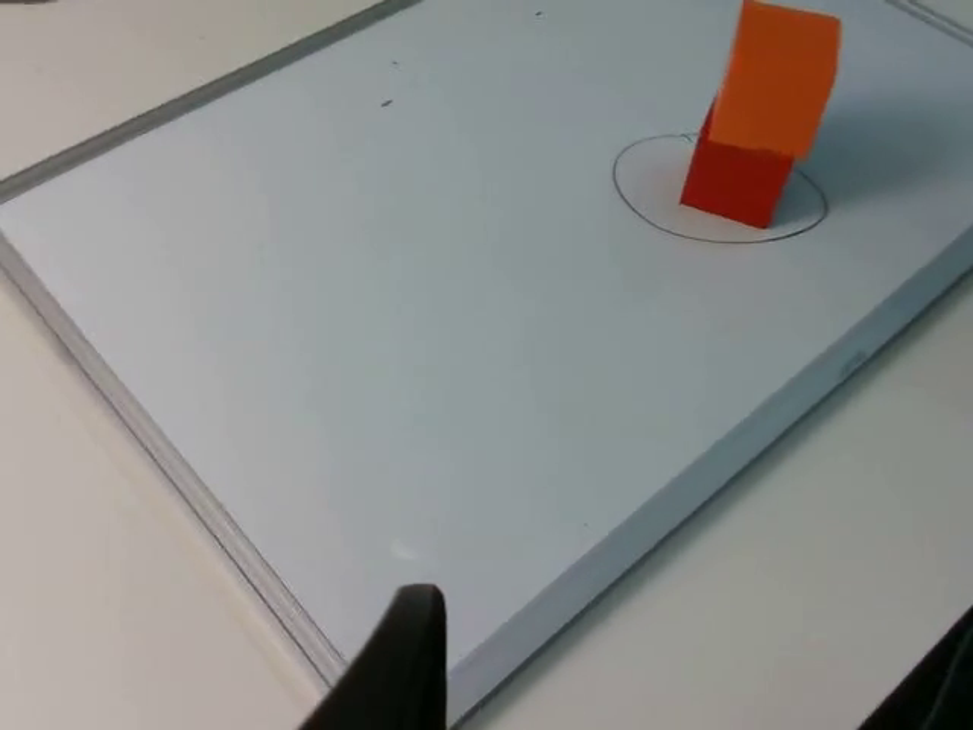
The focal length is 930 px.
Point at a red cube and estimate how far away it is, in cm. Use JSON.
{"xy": [733, 180], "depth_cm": 49.7}
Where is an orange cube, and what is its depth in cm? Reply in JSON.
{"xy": [776, 75], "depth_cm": 44.8}
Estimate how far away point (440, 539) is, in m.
0.41
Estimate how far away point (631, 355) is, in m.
0.47
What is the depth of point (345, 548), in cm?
40.2
